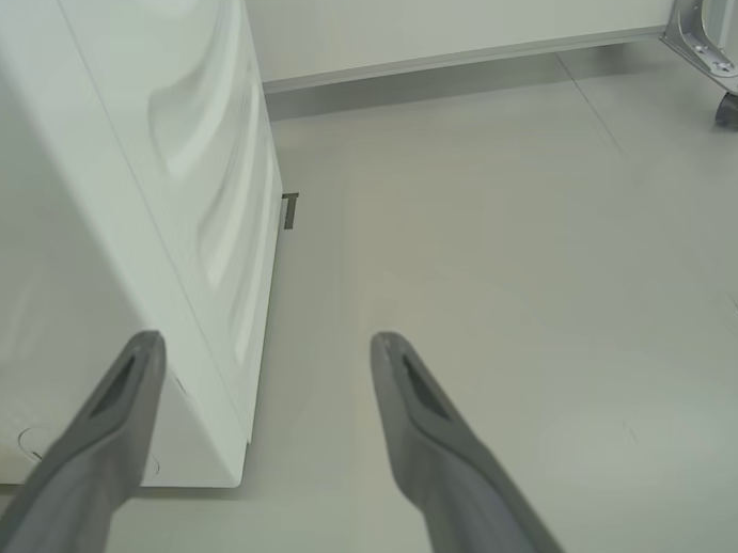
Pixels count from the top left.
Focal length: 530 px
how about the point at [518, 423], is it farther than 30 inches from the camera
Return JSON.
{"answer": false}

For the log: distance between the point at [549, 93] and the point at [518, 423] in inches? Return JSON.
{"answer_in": 27.3}

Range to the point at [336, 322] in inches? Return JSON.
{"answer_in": 24.6}

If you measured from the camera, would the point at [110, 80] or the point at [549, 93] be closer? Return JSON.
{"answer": "point at [110, 80]"}

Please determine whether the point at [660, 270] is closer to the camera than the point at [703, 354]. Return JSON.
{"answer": false}

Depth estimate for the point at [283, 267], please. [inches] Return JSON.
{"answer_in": 28.1}

